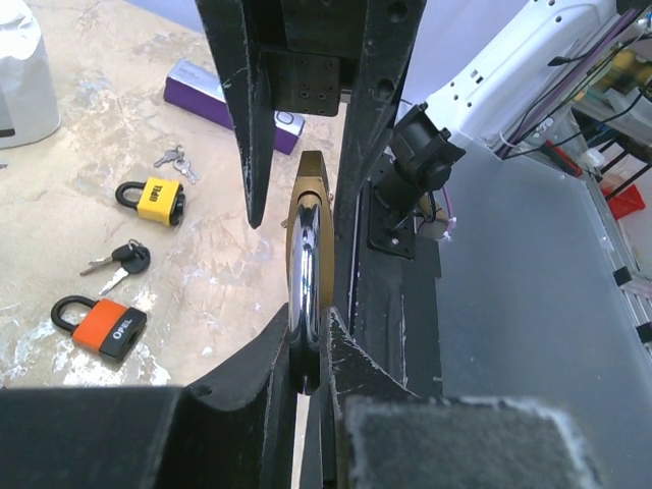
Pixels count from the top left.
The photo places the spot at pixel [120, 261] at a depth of 382 millimeters.
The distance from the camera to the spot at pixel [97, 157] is 448 millimeters.
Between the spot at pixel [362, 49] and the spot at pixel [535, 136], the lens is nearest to the spot at pixel [362, 49].
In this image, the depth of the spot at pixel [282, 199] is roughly 524 millimeters.
